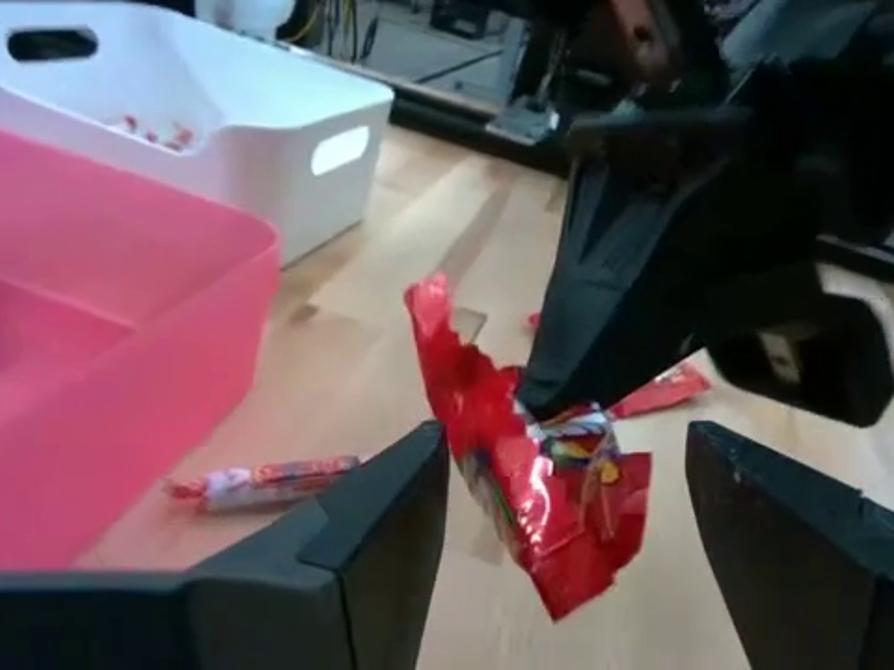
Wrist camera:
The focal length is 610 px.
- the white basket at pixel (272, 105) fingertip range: 37.9 centimetres
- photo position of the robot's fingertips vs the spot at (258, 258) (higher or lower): lower
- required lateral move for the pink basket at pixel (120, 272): left
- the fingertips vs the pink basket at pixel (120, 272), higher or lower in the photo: lower
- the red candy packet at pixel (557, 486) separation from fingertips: 1.3 centimetres
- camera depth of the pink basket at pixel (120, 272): 24.8 centimetres
